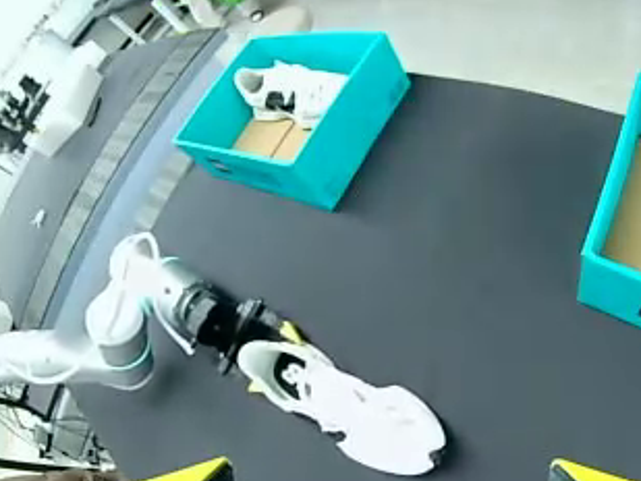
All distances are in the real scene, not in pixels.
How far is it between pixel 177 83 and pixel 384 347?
3.953 feet

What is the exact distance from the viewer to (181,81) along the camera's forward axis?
4.556 ft

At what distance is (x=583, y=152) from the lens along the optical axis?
22.20 inches

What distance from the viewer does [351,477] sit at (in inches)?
20.87

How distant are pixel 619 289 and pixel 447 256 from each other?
0.848ft

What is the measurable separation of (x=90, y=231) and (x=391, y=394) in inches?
46.24

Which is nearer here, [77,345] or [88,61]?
[77,345]

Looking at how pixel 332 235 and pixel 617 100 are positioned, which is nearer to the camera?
pixel 332 235

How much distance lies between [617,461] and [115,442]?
3.053 ft

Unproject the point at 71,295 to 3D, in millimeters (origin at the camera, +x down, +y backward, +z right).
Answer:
(147, -1290, -845)

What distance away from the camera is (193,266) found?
871mm

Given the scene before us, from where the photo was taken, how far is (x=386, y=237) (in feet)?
2.19

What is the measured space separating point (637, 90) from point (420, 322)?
1.440ft

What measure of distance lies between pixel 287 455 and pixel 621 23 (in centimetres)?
221.8

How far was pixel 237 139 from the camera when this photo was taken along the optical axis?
0.98 metres

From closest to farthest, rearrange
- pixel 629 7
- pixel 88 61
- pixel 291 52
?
1. pixel 291 52
2. pixel 629 7
3. pixel 88 61

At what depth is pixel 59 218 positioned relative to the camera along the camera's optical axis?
1.44 metres

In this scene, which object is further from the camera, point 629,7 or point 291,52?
point 629,7

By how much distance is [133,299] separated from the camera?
67.8cm

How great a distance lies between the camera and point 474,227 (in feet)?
1.98

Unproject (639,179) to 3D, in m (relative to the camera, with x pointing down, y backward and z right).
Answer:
(-0.107, -0.499, 0.446)

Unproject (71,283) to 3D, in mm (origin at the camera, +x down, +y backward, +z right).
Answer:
(106, -1284, -837)

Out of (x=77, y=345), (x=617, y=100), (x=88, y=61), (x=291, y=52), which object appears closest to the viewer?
(x=77, y=345)
